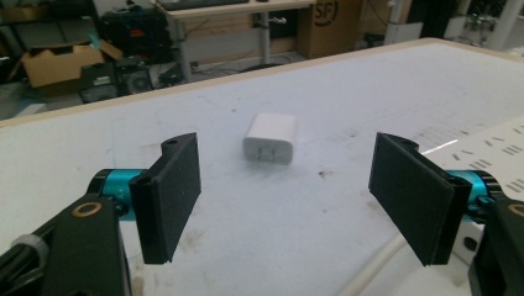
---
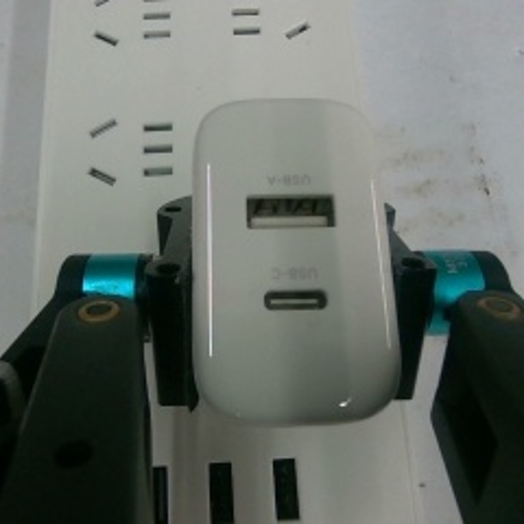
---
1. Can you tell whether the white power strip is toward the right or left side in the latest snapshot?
left
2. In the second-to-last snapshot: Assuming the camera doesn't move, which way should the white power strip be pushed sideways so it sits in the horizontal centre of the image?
left
